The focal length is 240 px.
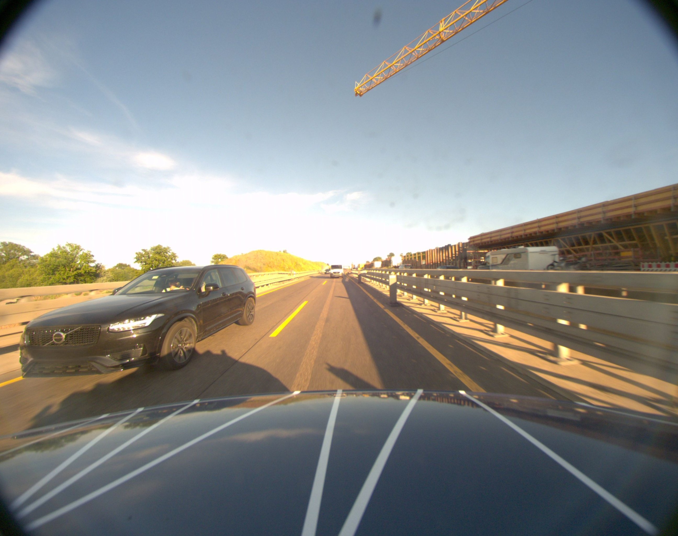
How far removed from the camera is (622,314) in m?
6.52

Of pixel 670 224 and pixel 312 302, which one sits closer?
pixel 312 302

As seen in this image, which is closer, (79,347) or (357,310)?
(79,347)

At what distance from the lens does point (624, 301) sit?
8.46ft

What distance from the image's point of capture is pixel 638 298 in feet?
8.06

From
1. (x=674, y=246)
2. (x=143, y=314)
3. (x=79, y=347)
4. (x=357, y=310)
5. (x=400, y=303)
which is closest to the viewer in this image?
(x=79, y=347)

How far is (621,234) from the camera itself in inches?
695

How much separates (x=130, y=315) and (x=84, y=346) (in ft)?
1.92

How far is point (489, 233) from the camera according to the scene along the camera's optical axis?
30.0 meters

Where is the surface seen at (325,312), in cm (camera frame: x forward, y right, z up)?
(905, -57, -159)

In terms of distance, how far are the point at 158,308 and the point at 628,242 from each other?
27.7 meters

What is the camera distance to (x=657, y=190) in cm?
1420

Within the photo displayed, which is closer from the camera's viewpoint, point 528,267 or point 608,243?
point 528,267

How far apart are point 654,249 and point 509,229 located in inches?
438

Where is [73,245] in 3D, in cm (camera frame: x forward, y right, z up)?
(7816, -8776, 826)

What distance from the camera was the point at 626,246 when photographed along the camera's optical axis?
18.8 m

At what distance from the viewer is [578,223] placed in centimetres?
1881

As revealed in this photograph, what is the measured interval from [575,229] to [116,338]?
91.4 feet

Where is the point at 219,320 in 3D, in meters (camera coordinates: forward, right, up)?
(5.14, -2.62, -1.09)

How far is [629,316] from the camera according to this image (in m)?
6.30

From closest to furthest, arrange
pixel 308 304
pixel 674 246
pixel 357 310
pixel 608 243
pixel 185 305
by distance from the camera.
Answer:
pixel 185 305, pixel 357 310, pixel 308 304, pixel 674 246, pixel 608 243

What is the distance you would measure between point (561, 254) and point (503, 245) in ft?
52.1

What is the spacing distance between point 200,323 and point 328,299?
28.7 feet
